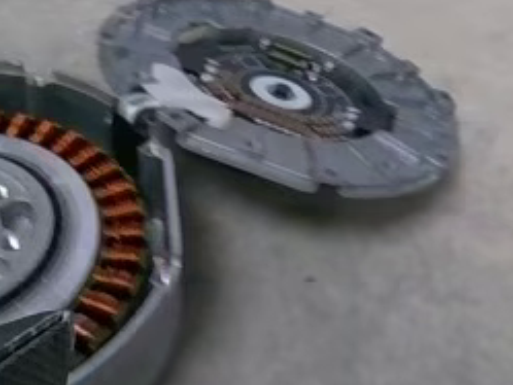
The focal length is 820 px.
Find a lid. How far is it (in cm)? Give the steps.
Position in the image: (264, 89)
Edge pixels: (104, 27), (453, 153)
Apparent size = sqrt((453 - 104)^2 + (153 - 27)^2) = 371 px
Physical size: about 8.4 cm
Depth = focal length * physical size / apparent size = 820 * 8.4 / 371 = 18.6 cm
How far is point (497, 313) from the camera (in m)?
0.173
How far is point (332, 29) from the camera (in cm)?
22.0
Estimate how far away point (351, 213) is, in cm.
18.8
